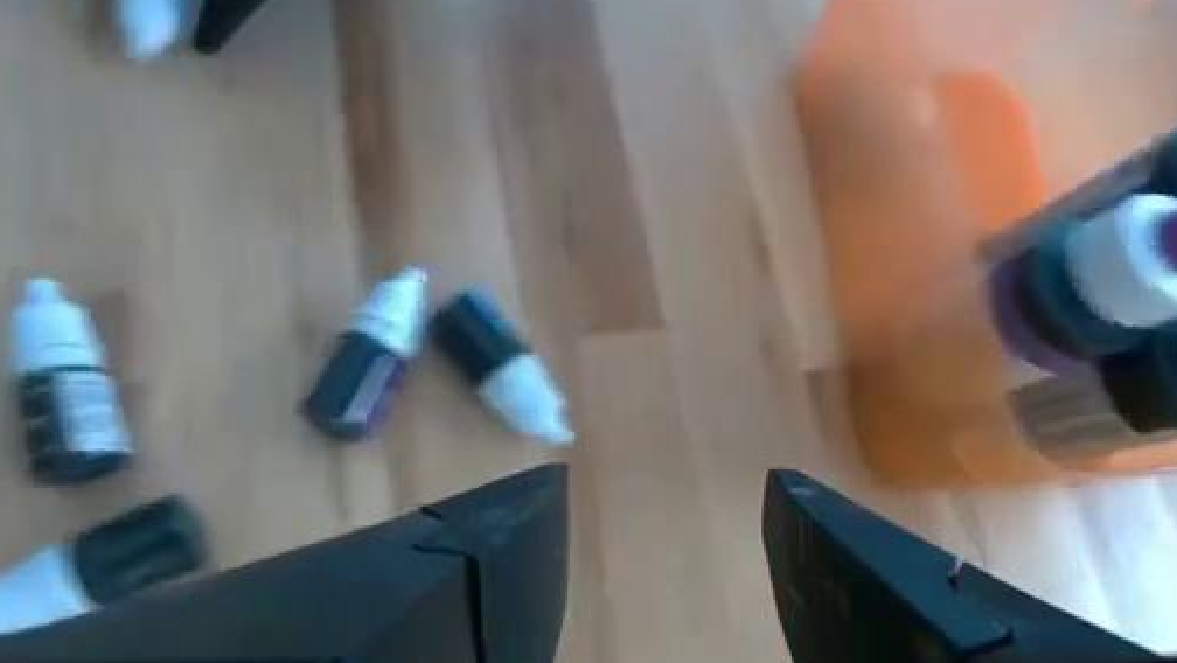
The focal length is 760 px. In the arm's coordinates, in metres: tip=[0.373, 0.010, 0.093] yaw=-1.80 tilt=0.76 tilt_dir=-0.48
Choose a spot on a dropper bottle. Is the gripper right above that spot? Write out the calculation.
Dropper bottle: at (1122, 271)
Going straight down, the gripper lands at: (555, 575)
Gap right in the picture ≈ 0.107 m
Gap up in the picture ≈ 0.058 m
Picture right, in the arm's axes = (cos(yaw), sin(yaw)) = (cos(-1.80), sin(-1.80)) = (-0.227, -0.974)
Picture up, in the arm's axes = (-sin(yaw), cos(yaw)) = (0.974, -0.227)
Move = gap right × picture right + gap up × picture up = 0.107 × (-0.227, -0.974) + 0.058 × (0.974, -0.227) = (0.032, -0.117) m
Target = tip + move = (0.373, 0.010) + (0.032, -0.117) = (0.405, -0.107) m
Length of the move = √(0.032² + (-0.117)²) = 0.121 m
Lined up (within 0.02 m)? 0.121 ≥ 0.02, so no
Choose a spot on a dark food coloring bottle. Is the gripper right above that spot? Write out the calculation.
Dark food coloring bottle: at (80, 447)
Going straight down, the gripper lands at: (555, 575)
Gap right in the picture ≈ -0.111 m
Gap up in the picture ≈ 0.020 m
Picture right, in the arm's axes = (cos(yaw), sin(yaw)) = (cos(-1.80), sin(-1.80)) = (-0.227, -0.974)
Picture up, in the arm's axes = (-sin(yaw), cos(yaw)) = (0.974, -0.227)
Move = gap right × picture right + gap up × picture up = -0.111 × (-0.227, -0.974) + 0.020 × (0.974, -0.227) = (0.045, 0.104) m
Target = tip + move = (0.373, 0.010) + (0.045, 0.104) = (0.418, 0.114) m
Length of the move = √(0.045² + 0.104²) = 0.113 m
Lined up (within 0.02 m)? 0.113 ≥ 0.02, so no
